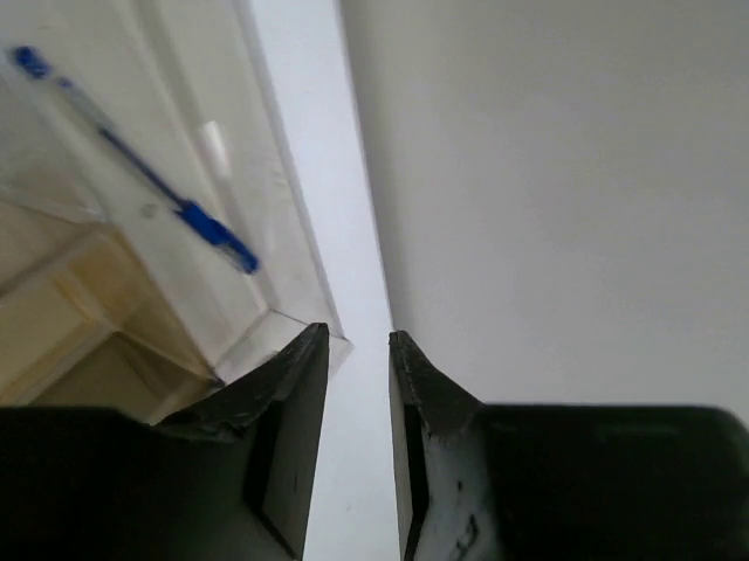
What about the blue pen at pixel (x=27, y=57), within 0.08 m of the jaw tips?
No.

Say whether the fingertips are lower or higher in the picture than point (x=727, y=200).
Lower.

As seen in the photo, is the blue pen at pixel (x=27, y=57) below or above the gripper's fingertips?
Above.

